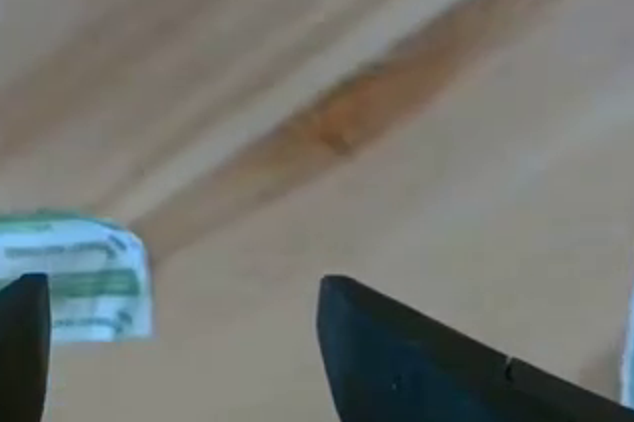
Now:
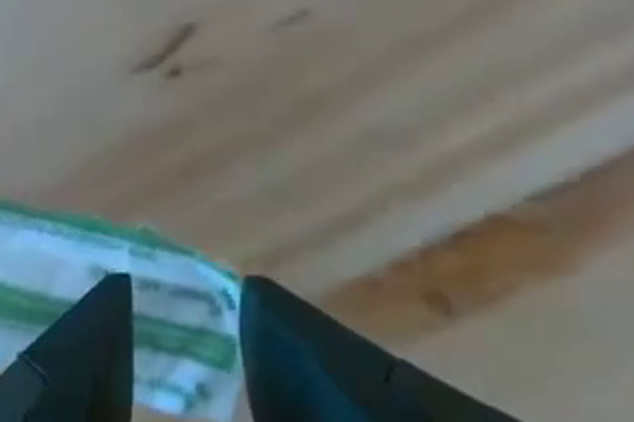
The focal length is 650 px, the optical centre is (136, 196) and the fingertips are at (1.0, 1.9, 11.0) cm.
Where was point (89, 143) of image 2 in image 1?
[32, 48]
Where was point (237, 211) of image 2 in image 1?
[166, 87]
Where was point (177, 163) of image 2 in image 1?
[109, 54]
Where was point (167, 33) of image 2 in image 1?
out of view
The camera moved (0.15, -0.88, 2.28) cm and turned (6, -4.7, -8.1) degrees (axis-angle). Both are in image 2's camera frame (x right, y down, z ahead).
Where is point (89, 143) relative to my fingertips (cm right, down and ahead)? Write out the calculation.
Match in image 1: (32, 48)
Lens distortion: small
With the camera's turn undone = (32, 48) rotated by (-6, 4.7, 8.1) degrees = (104, 110)
Disparity in y = 110 - 143 = -33 px
Pixels from centre = 110 - 196 = -86 px
Depth = (focal length * move down - pixels from centre * move ahead) / disparity = (650 * (-0.88) - (-86) * 2.28) / (-33) = (-572 - (-196.08)) / (-33) = -375.92 / (-33) = 11.4 cm
Right of the camera = (x - centre x) * depth / focal length = (89 - 136) * 11.4 / 650 = -0.8 cm
Down from the camera = (y - centre y) * depth / focal length = (143 - 196) * 11.4 / 650 = -0.9 cm
Offset = (right, down, depth) - fingertips = (-0.8, -0.9, 11.4) - (1.0, 1.9, 11.0) = (-1.8, -2.8, 0.4) cm
If I closed now, would that point be between the fingertips? no
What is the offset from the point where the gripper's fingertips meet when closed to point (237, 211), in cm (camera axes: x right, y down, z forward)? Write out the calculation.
Match in image 1: (166, 87)
Lens distortion: small
With the camera's turn undone = (166, 87) rotated by (-6, 4.7, 8.1) degrees = (229, 164)
Disparity in y = 164 - 211 = -47 px
Pixels from centre = 164 - 196 = -32 px
Depth = (focal length * move down - pixels from centre * move ahead) / disparity = (650 * (-0.88) - (-32) * 2.28) / (-47) = (-572 - (-72.96)) / (-47) = -499.04 / (-47) = 10.6 cm
Right of the camera = (x - centre x) * depth / focal length = (237 - 136) * 10.6 / 650 = 1.6 cm
Down from the camera = (y - centre y) * depth / focal length = (211 - 196) * 10.6 / 650 = 0.2 cm
Offset = (right, down, depth) - fingertips = (1.6, 0.2, 10.6) - (1.0, 1.9, 11.0) = (0.6, -1.7, -0.4) cm
If I closed now, would that point be between the fingertips? maybe
